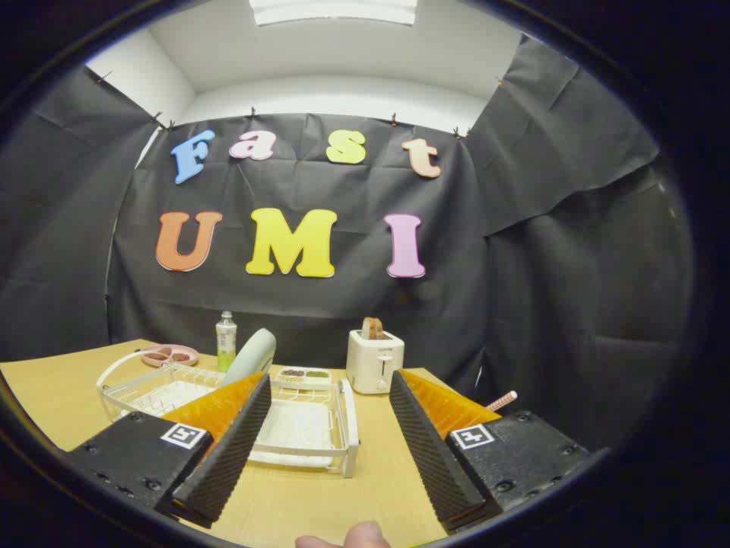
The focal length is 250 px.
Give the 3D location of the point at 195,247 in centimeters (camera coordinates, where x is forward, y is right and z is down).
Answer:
(78.1, -65.4, -12.4)

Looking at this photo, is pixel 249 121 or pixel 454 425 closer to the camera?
pixel 454 425

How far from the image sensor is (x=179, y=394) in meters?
0.332

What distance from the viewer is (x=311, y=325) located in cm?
85.2

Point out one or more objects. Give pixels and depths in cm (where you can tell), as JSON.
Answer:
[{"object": "pale green plate", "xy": [252, 353]}, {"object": "wooden table", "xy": [61, 388]}, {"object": "white dish rack", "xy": [328, 445], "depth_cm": 27.5}, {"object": "toaster", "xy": [375, 361], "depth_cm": 55.5}, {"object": "bottle", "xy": [225, 340], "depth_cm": 55.9}]

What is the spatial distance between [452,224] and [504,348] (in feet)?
2.137

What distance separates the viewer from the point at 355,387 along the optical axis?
56.0cm

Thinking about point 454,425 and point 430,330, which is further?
point 430,330

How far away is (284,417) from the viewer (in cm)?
35.5

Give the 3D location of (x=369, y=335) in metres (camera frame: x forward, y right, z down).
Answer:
(0.648, 0.014, 0.190)

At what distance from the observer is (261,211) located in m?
0.878

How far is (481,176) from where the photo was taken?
1.035 metres

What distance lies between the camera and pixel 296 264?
0.886 metres

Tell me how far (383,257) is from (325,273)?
9.45 inches

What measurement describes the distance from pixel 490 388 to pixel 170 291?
54.47 inches

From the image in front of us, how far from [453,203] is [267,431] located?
3.820 feet

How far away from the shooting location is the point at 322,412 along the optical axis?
15.36 inches
